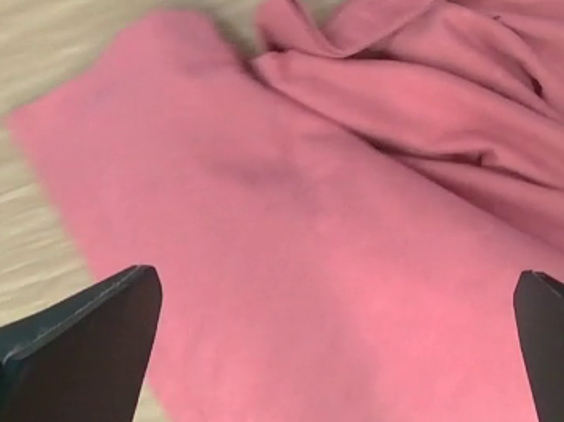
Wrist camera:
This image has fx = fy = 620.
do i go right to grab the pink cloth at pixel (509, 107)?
yes

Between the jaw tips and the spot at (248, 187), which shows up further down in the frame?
the jaw tips

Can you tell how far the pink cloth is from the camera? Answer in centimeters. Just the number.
38

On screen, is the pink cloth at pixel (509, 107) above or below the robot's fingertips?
above

